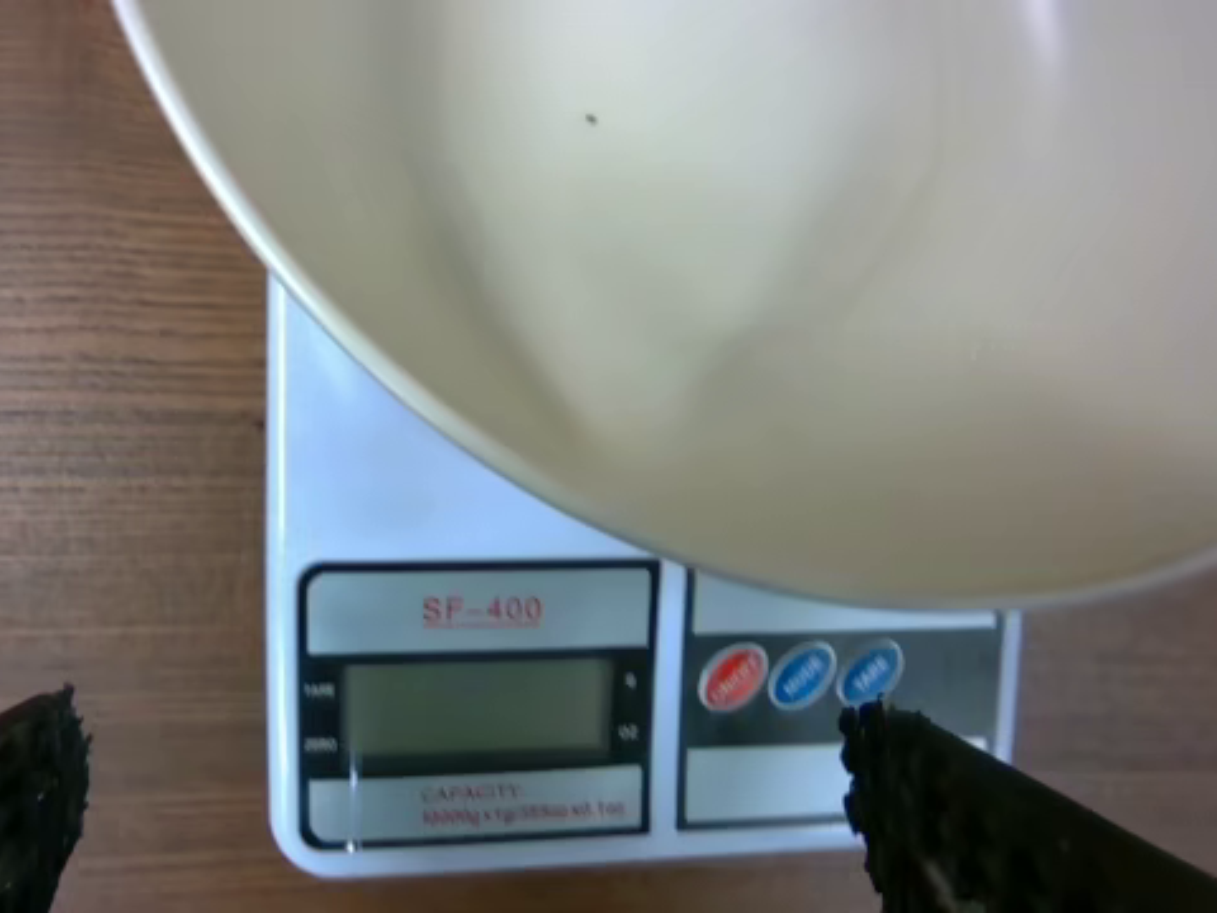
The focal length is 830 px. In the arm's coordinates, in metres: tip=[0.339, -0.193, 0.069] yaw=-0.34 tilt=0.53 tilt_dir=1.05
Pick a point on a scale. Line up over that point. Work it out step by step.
Scale: at (553, 701)
Where the gripper would land: (447, 660)
Offset right in the picture ≈ 0.020 m
Offset up in the picture ≈ -0.008 m
Picture right, in the arm's axes = (cos(yaw), sin(yaw)) = (cos(-0.34), sin(-0.34)) = (0.943, -0.333)
Picture up, in the arm's axes = (-sin(yaw), cos(yaw)) = (0.333, 0.943)
Move = offset right × picture right + offset up × picture up = 0.020 × (0.943, -0.333) + (-0.008) × (0.333, 0.943) = (0.016, -0.014) m
Target = tip + move = (0.339, -0.193) + (0.016, -0.014) = (0.355, -0.207) m
Distance to move = √(0.016² + (-0.014)²) = 0.021 m
Lined up before moving (within 0.02 m)? 0.021 ≥ 0.02, so no
